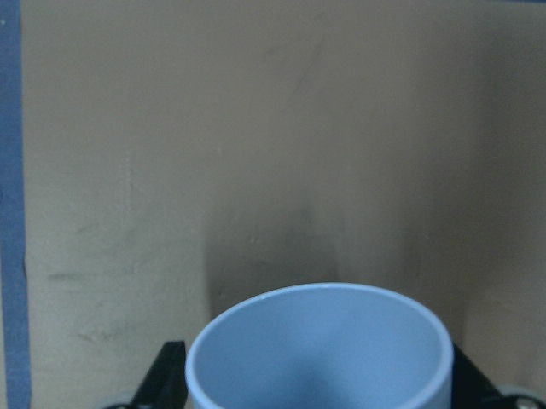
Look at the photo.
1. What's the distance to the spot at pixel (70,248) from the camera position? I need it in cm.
Approx. 15.6 cm
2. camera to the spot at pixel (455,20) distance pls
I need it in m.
Approx. 0.156 m
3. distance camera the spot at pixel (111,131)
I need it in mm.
Approx. 152 mm
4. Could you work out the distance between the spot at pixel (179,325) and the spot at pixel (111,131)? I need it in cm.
Approx. 8.2 cm
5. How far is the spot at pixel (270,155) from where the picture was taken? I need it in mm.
Approx. 157 mm
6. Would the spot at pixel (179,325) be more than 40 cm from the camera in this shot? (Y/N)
N
